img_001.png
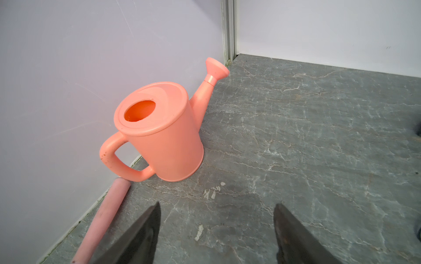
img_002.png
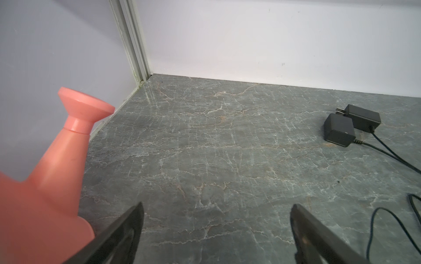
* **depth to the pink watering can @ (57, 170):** 0.124 metres
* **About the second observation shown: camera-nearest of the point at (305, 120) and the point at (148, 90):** The point at (305, 120)
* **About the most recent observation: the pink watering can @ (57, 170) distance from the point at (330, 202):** 0.295 metres
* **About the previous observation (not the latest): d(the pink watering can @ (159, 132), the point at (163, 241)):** 0.138 metres
